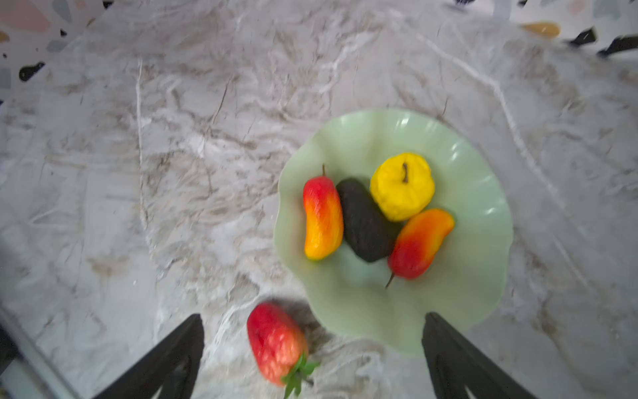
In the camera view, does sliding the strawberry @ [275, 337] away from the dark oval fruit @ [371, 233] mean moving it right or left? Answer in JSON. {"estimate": "left"}
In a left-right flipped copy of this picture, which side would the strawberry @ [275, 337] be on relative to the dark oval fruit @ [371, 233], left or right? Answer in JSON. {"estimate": "right"}
